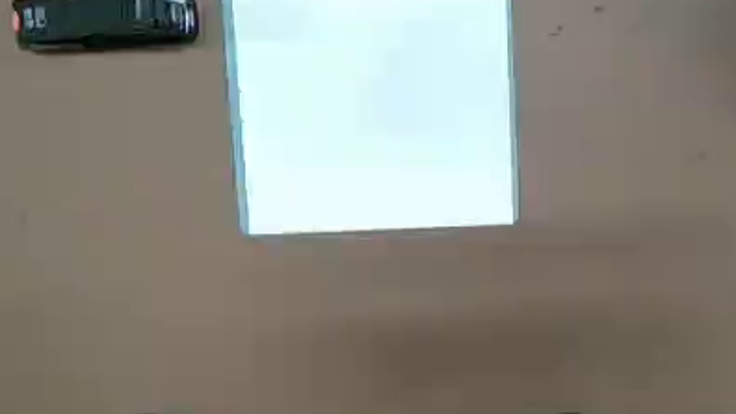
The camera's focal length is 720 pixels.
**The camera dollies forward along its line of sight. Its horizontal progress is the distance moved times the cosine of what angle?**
79°.

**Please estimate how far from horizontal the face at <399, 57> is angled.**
0°.

